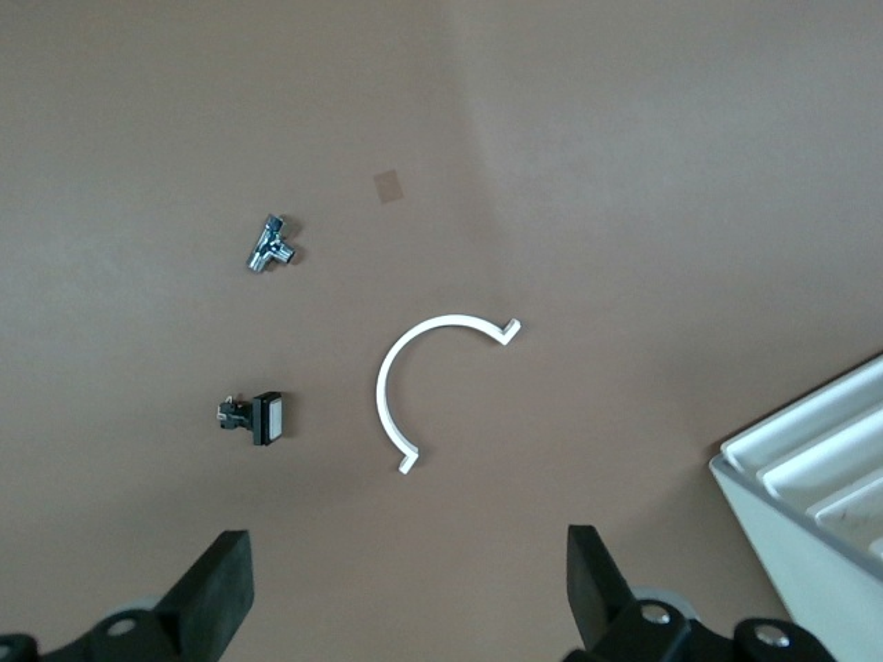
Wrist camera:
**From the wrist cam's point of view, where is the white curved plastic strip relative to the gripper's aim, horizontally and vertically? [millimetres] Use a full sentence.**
The gripper is lined up with the white curved plastic strip once it moves 13 millimeters right and 45 millimeters up.

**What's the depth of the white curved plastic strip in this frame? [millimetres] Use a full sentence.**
The white curved plastic strip sits 556 millimeters from the camera.

